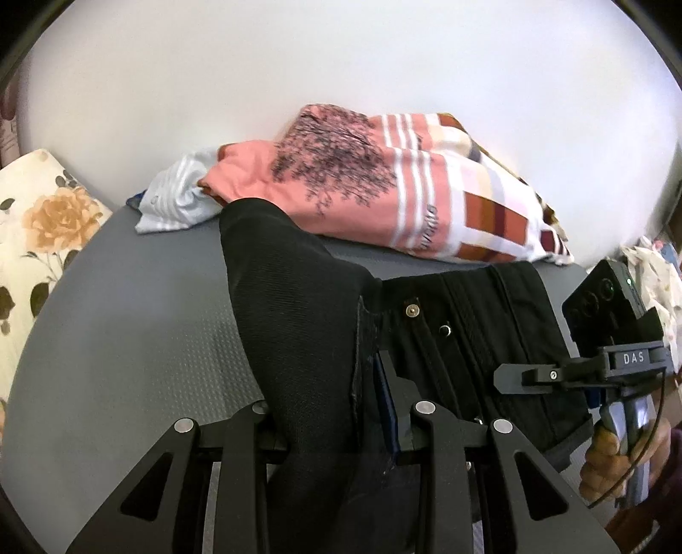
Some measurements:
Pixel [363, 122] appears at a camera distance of 366 millimeters.
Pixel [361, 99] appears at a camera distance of 343 millimeters.
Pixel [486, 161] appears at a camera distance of 362 millimeters.
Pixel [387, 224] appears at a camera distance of 307 millimeters.
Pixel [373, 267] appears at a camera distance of 328 millimeters.
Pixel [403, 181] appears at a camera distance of 301 millimeters.
